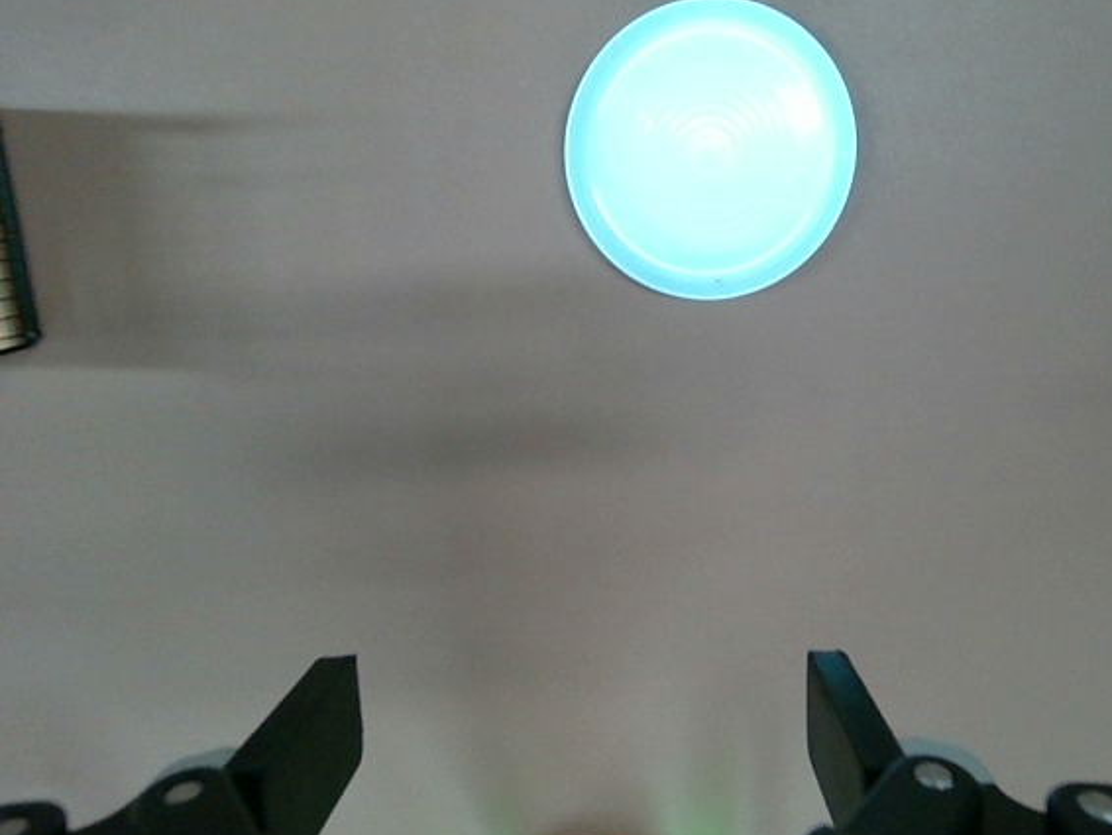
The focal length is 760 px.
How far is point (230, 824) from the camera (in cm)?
9.6
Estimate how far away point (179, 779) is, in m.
0.10
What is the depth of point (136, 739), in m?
0.62
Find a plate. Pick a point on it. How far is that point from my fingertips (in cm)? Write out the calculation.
Where the fingertips would meet: pixel (583, 667), depth ≈ 16.4 cm
Plate: pixel (712, 146), depth ≈ 49.3 cm
Ahead = object depth - fingertip depth = 49.3 - 16.4 = 32.9 cm
Right of the fingertips ≈ 6.2 cm
Down from the fingertips ≈ -21.8 cm
Total distance = sqrt(ahead^2 + right^2 + down^2) = sqrt(32.9^2 + 6.2^2 + (-21.8)^2) = 40.0 cm
